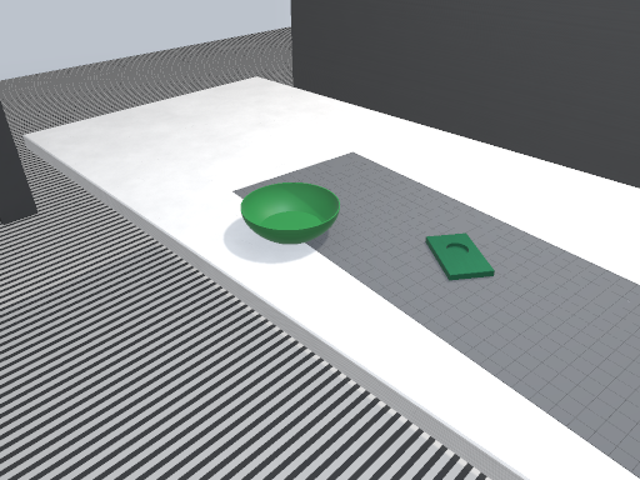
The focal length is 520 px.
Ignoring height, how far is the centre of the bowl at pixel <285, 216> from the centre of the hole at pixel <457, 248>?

222 mm.

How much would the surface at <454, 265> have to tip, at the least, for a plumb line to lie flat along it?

89 degrees.

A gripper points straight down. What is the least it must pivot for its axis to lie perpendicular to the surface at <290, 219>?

0 degrees.

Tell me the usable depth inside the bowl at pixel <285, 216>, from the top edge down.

35 mm.

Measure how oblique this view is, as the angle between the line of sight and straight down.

58 degrees.

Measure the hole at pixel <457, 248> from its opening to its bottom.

5 mm.

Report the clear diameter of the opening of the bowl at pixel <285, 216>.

130 mm.

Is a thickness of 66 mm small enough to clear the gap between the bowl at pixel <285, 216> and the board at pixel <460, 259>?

Yes.

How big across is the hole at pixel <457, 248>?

28 mm.

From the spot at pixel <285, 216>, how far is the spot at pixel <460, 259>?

249 mm.

